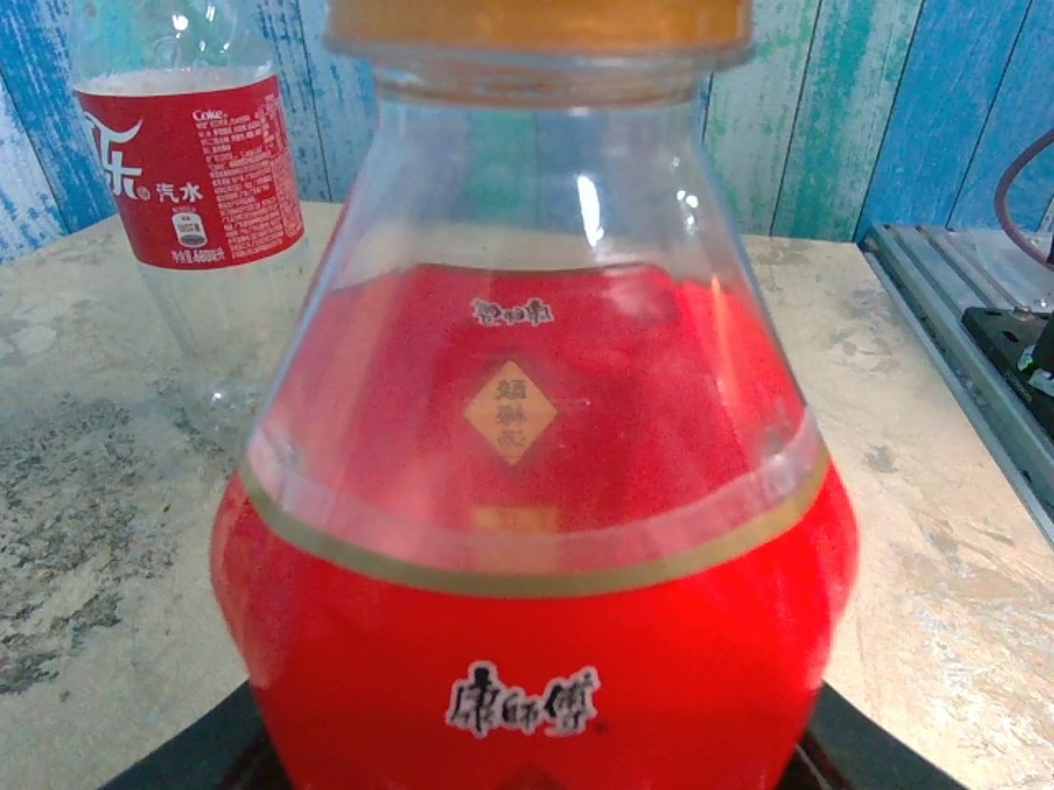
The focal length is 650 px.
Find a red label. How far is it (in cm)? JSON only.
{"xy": [195, 163], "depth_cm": 23.1}
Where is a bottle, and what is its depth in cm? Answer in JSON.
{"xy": [173, 74], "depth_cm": 21.8}
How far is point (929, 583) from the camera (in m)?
0.26
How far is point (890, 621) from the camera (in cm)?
24.4
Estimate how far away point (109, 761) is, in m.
0.20
